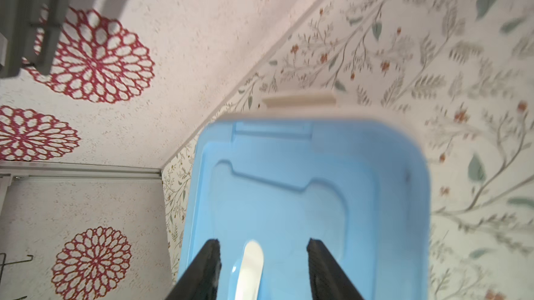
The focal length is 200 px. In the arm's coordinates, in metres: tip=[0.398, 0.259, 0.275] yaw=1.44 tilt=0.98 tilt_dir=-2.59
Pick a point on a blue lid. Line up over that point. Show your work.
Blue lid: pixel (291, 181)
Going straight down, the gripper lands at: (333, 227)
Gap right in the picture: about -0.034 m
Gap up in the picture: about 0.032 m
Picture right, in the arm's axes = (cos(yaw), sin(yaw)) = (cos(1.44), sin(1.44)) = (0.130, 0.991)
Picture up, in the arm's axes = (-sin(yaw), cos(yaw)) = (-0.991, 0.130)
Move = gap right * picture right + gap up * picture up = -0.034 * (0.130, 0.991) + 0.032 * (-0.991, 0.130) = (-0.036, -0.030) m
Target = tip + move = (0.398, 0.259) + (-0.036, -0.030) = (0.362, 0.229) m
Length of the move = sqrt((-0.036)^2 + (-0.030)^2) = 0.047 m
Lined up to begin with (within 0.02 m)? 0.047 >= 0.02, so no
